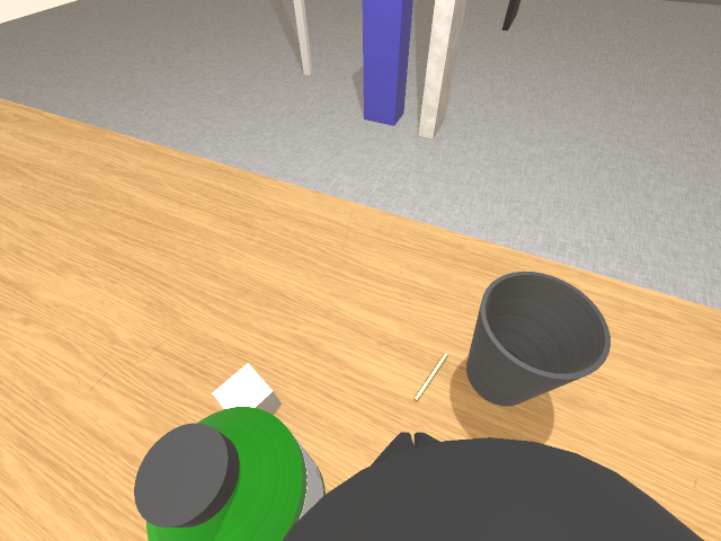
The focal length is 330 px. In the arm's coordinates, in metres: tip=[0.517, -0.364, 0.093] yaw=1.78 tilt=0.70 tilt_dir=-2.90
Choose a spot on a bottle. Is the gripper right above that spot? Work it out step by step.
Bottle: at (227, 480)
Spot straight below the gripper: (389, 489)
Offset right in the picture ~ -0.061 m
Offset up in the picture ~ -0.009 m, after correcting for the viewing angle (in raw pixels, the point is above the landing spot)
Picture right, in the arm's axes = (cos(yaw), sin(yaw)) = (cos(1.78), sin(1.78)) = (-0.208, 0.978)
Picture up, in the arm's axes = (-sin(yaw), cos(yaw)) = (-0.978, -0.208)
Move = offset right * picture right + offset up * picture up = -0.061 * (-0.208, 0.978) + (-0.009) * (-0.978, -0.208) = (0.021, -0.058) m
Target = tip + move = (0.517, -0.364) + (0.021, -0.058) = (0.538, -0.422) m
Distance to move = sqrt(0.021**2 + (-0.058)**2) = 0.062 m
Lined up (within 0.02 m)? 0.062 >= 0.02, so no
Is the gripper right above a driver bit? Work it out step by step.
Driver bit: at (430, 377)
Spot straight below the gripper: (389, 489)
Offset right in the picture ~ 0.038 m
Offset up in the picture ~ 0.077 m
Picture right, in the arm's axes = (cos(yaw), sin(yaw)) = (cos(1.78), sin(1.78)) = (-0.208, 0.978)
Picture up, in the arm's axes = (-sin(yaw), cos(yaw)) = (-0.978, -0.208)
Move = offset right * picture right + offset up * picture up = 0.038 * (-0.208, 0.978) + 0.077 * (-0.978, -0.208) = (-0.083, 0.021) m
Target = tip + move = (0.517, -0.364) + (-0.083, 0.021) = (0.434, -0.343) m
Distance to move = sqrt((-0.083)**2 + 0.021**2) = 0.086 m
Lined up (within 0.02 m)? 0.086 >= 0.02, so no
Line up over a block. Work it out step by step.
Block: at (247, 391)
Spot straight below the gripper: (389, 489)
Offset right in the picture ~ -0.101 m
Offset up in the picture ~ 0.056 m
Picture right, in the arm's axes = (cos(yaw), sin(yaw)) = (cos(1.78), sin(1.78)) = (-0.208, 0.978)
Picture up, in the arm's axes = (-sin(yaw), cos(yaw)) = (-0.978, -0.208)
Move = offset right * picture right + offset up * picture up = -0.101 * (-0.208, 0.978) + 0.056 * (-0.978, -0.208) = (-0.034, -0.110) m
Target = tip + move = (0.517, -0.364) + (-0.034, -0.110) = (0.483, -0.474) m
Distance to move = sqrt((-0.034)**2 + (-0.110)**2) = 0.115 m
Lined up before moving (within 0.02 m)? 0.115 >= 0.02, so no
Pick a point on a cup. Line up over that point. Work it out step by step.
Cup: at (535, 336)
Spot straight below the gripper: (389, 489)
Offset right in the picture ~ 0.117 m
Offset up in the picture ~ 0.097 m
Picture right, in the arm's axes = (cos(yaw), sin(yaw)) = (cos(1.78), sin(1.78)) = (-0.208, 0.978)
Picture up, in the arm's axes = (-sin(yaw), cos(yaw)) = (-0.978, -0.208)
Move = offset right * picture right + offset up * picture up = 0.117 * (-0.208, 0.978) + 0.097 * (-0.978, -0.208) = (-0.119, 0.094) m
Target = tip + move = (0.517, -0.364) + (-0.119, 0.094) = (0.398, -0.270) m
Distance to move = sqrt((-0.119)**2 + 0.094**2) = 0.152 m
Lined up before moving (within 0.02 m)? 0.152 >= 0.02, so no
